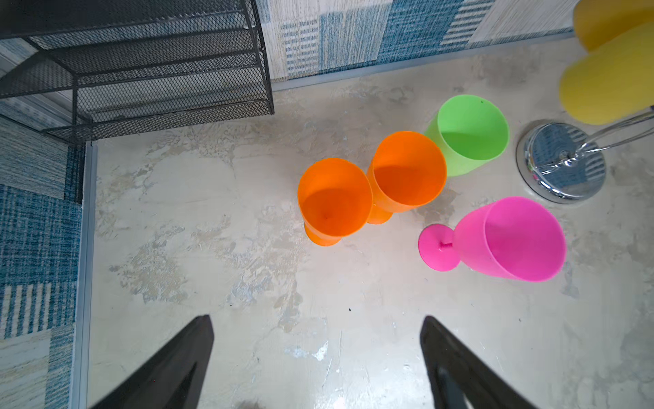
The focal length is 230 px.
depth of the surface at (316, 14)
It's 38.4 centimetres away.
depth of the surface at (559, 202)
It's 42.1 centimetres away.
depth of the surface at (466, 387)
It's 6.7 centimetres away.
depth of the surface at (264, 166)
It's 43.3 centimetres away.
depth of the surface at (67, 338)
It's 39.5 centimetres away.
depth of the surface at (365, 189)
It's 25.7 centimetres away.
